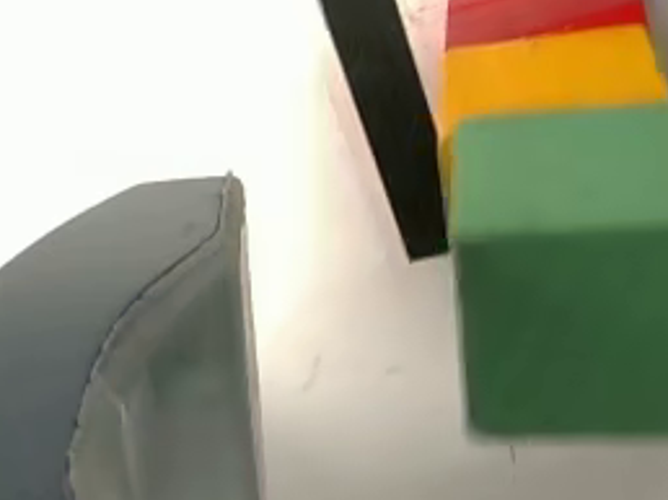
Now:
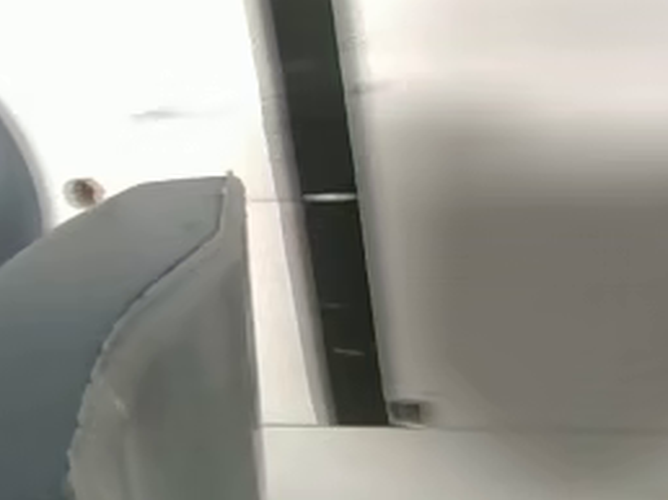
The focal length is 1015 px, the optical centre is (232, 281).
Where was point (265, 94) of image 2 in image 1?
out of view
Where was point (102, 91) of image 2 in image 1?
out of view
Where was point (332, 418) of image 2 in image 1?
out of view
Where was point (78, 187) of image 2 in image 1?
out of view
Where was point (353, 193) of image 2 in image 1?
out of view
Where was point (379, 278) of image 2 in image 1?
out of view
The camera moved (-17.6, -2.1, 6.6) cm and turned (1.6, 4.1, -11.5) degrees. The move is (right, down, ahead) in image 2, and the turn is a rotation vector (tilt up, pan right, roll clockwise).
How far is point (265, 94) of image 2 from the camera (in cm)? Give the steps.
Same point in image 1: out of view, so can't triangulate
Depth ≈ 23.5 cm
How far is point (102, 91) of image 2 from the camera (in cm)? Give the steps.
Same point in image 1: out of view, so can't triangulate
Depth ≈ 24.4 cm
